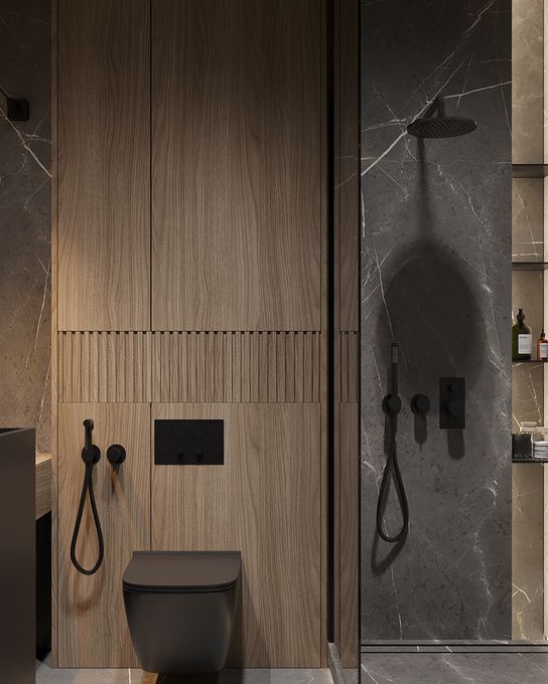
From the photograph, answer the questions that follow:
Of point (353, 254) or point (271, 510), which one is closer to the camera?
point (353, 254)

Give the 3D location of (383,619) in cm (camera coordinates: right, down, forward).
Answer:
(41, 104, 273)

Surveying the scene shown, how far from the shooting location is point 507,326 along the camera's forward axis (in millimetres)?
2773

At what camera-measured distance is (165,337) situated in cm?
258

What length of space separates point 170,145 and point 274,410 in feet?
3.28

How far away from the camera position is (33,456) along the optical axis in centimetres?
200

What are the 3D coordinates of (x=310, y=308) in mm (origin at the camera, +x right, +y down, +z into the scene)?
(128, -117, 2604)

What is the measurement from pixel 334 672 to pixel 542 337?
1.41m

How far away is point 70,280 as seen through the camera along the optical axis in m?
2.57

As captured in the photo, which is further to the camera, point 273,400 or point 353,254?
point 273,400

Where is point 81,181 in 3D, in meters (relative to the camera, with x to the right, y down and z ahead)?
(-0.67, -0.56, 2.59)

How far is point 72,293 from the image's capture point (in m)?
2.58

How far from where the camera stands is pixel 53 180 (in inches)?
102

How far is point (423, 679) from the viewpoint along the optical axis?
7.89 ft

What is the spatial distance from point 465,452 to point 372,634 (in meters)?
0.77

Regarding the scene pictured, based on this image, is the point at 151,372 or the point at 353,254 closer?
the point at 353,254

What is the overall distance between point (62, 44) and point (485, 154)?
156 cm

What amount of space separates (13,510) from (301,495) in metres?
1.08

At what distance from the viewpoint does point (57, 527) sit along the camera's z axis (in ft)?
8.32

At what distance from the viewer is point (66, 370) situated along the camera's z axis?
257 cm

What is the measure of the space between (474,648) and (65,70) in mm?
2528
